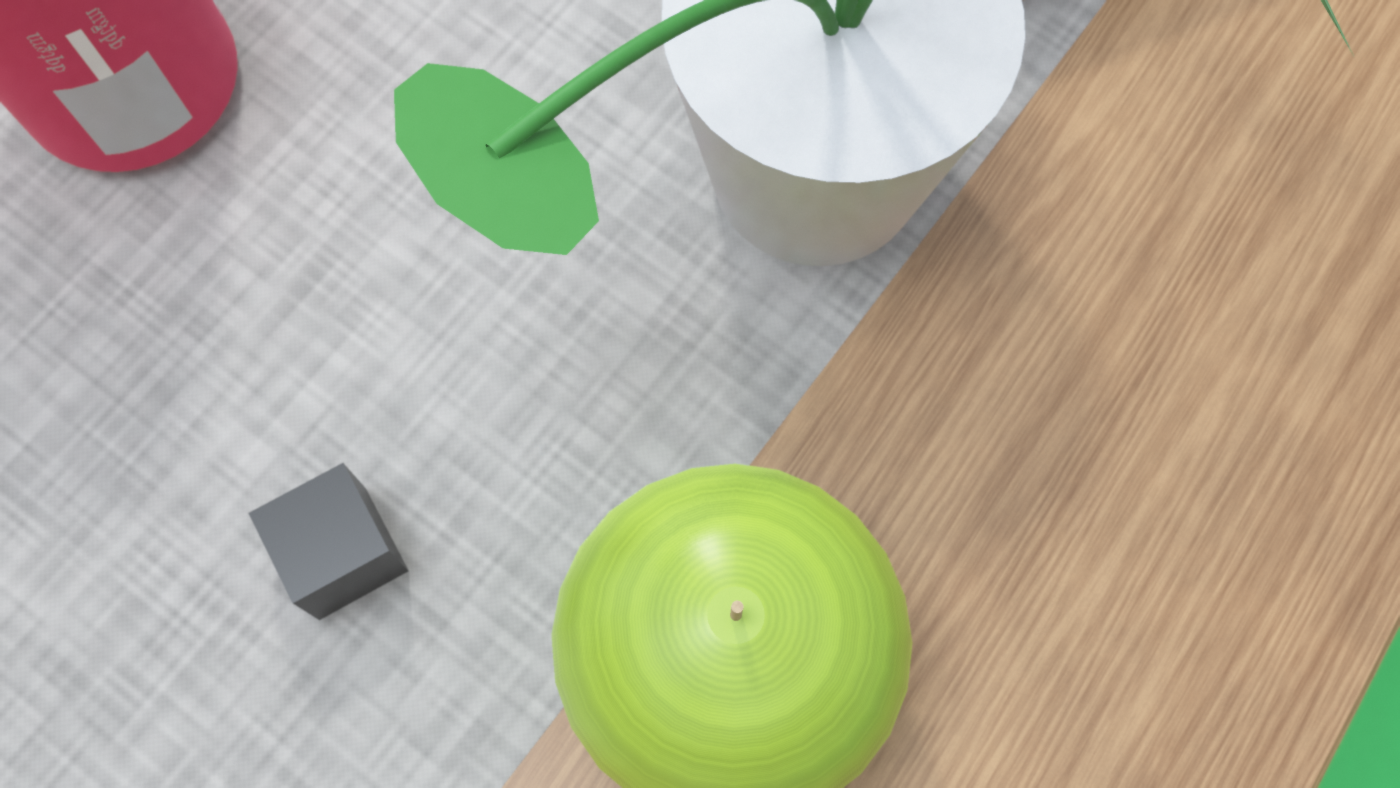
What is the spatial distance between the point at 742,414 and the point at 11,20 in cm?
20.6

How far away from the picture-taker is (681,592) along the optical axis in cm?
29.8

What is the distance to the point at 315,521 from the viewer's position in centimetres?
35.3

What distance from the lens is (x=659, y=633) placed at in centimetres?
29.6

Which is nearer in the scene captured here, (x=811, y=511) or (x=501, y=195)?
(x=501, y=195)

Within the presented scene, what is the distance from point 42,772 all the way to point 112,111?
0.173m

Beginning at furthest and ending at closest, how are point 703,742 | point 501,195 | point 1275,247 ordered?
point 1275,247, point 703,742, point 501,195

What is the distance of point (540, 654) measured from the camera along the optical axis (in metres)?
0.369

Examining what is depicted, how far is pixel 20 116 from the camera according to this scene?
38.3 cm

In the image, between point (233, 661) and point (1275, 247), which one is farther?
point (1275, 247)

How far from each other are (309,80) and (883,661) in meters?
0.247

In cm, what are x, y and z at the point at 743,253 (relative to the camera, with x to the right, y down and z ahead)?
(1.2, -4.0, 40.5)

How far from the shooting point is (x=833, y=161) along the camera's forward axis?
1.071ft

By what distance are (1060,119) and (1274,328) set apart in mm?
86

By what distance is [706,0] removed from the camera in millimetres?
279

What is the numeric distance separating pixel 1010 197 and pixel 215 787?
270 millimetres

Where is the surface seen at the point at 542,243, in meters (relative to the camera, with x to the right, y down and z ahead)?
(-0.027, -0.026, 0.244)

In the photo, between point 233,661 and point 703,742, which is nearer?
point 703,742

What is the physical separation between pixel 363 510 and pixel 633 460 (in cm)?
7.4

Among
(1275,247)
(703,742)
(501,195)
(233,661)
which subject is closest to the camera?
(501,195)

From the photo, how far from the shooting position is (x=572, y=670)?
12.19 inches

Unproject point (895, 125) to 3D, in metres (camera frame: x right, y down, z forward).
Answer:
(0.046, -0.063, 0.329)

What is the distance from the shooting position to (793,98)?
332 mm
